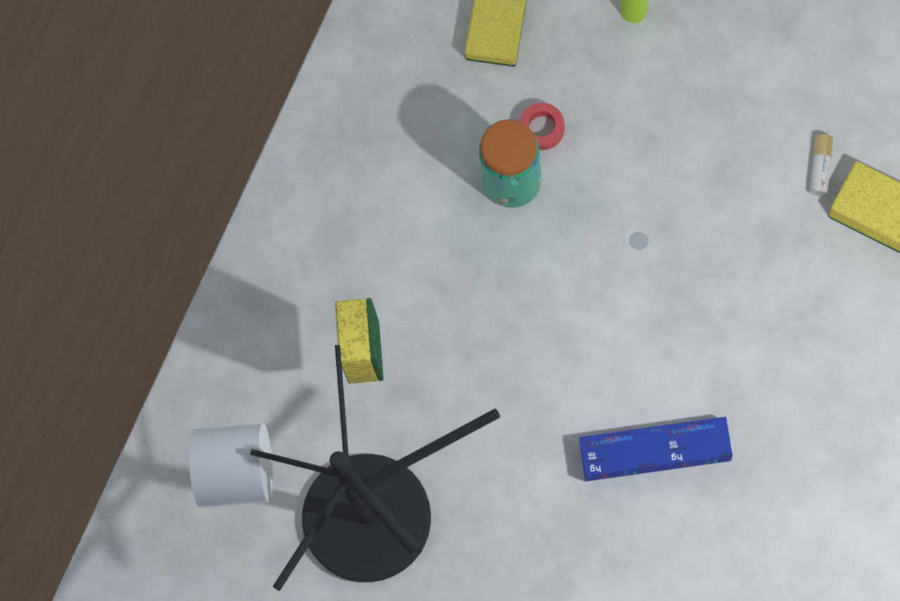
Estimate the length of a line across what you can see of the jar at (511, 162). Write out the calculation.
True span ~ 6.7 cm
Opposite edges: (481, 165), (539, 161)
Span in pixels = sqrt((539 - 481)**2 + (165 - 161)**2) = 58 px
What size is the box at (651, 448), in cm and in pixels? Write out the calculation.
True span ~ 17.0 cm
Opposite edges: (581, 459), (729, 438)
Span in pixels = sqrt((729 - 581)**2 + (459 - 438)**2) = 149 px
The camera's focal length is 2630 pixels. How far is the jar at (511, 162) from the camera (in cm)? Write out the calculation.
Distance from the camera = focal length * true span / span in pixels = 2630 * 6.7 / 58 = 303.8 cm
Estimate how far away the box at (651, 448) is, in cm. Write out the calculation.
Distance from the camera = focal length * true span / span in pixels = 2630 * 17.0 / 149 = 300.1 cm
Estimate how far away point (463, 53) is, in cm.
317.8
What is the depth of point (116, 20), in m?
3.966
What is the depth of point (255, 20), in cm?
395.4
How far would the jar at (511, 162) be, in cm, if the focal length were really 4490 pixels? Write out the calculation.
Distance from the camera = focal length * true span / span in pixels = 4490 * 6.7 / 58 = 518.7 cm
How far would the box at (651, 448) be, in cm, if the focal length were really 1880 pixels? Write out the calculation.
Distance from the camera = focal length * true span / span in pixels = 1880 * 17.0 / 149 = 214.5 cm
